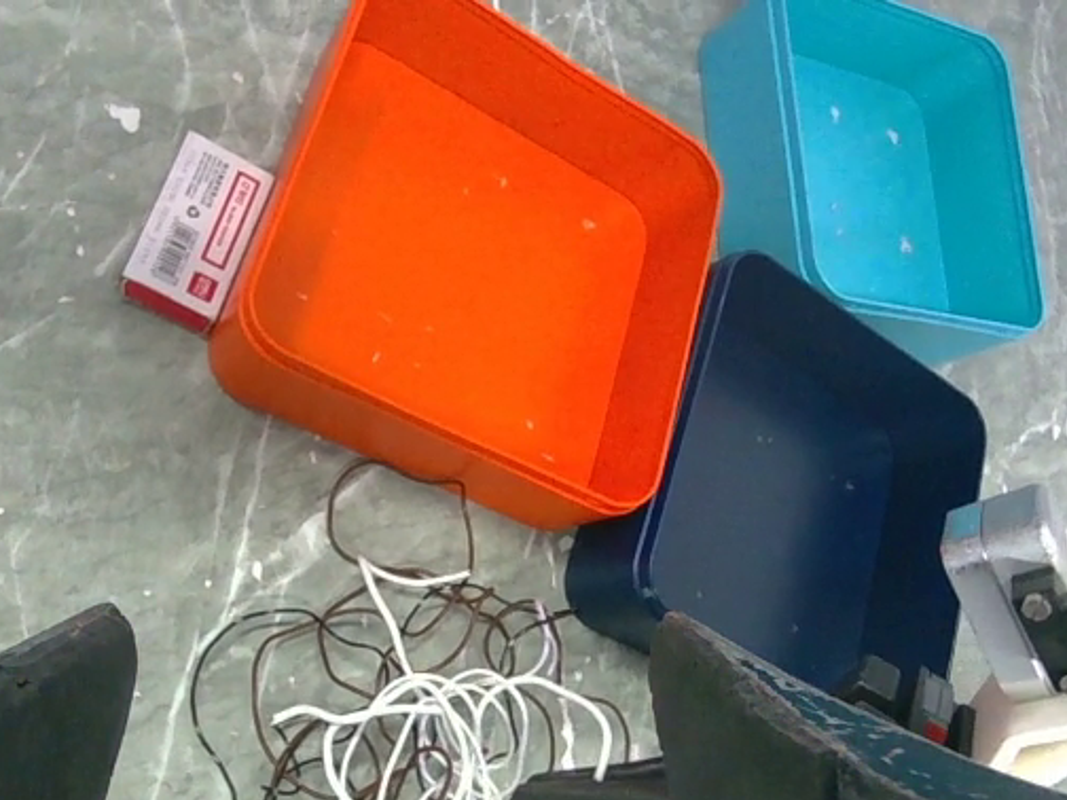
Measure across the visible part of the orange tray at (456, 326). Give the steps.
Real size ~ 19.3 cm
Edges: (410, 471), (573, 65)
Apparent size = sqrt((573 - 410)**2 + (471 - 65)**2) = 437 px
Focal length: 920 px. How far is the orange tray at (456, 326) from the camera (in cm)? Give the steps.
Distance = focal length * real size / apparent size = 920 * 19.3 / 437 = 40.6 cm
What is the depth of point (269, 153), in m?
0.389
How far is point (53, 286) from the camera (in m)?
0.343
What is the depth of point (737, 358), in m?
0.481
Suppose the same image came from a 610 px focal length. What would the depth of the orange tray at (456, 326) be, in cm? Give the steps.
Distance = focal length * real size / apparent size = 610 * 19.3 / 437 = 26.9 cm
